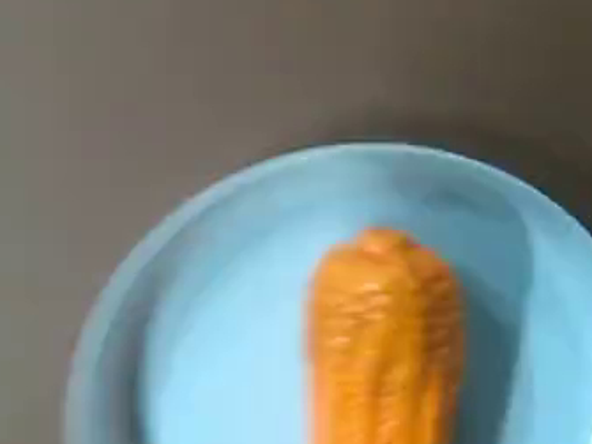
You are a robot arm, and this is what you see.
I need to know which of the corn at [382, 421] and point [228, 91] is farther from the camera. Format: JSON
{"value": "point [228, 91]"}

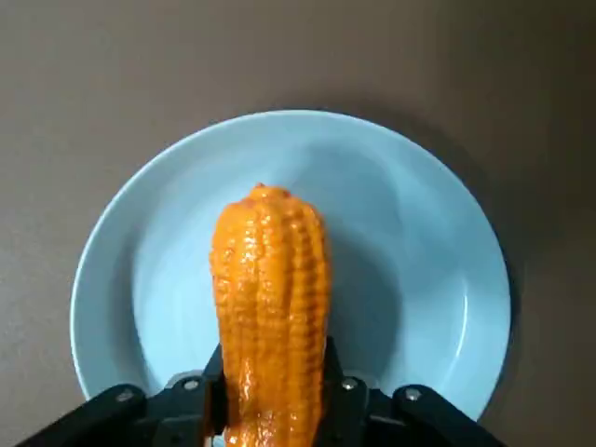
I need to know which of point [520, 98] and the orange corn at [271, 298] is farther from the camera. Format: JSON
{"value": "point [520, 98]"}

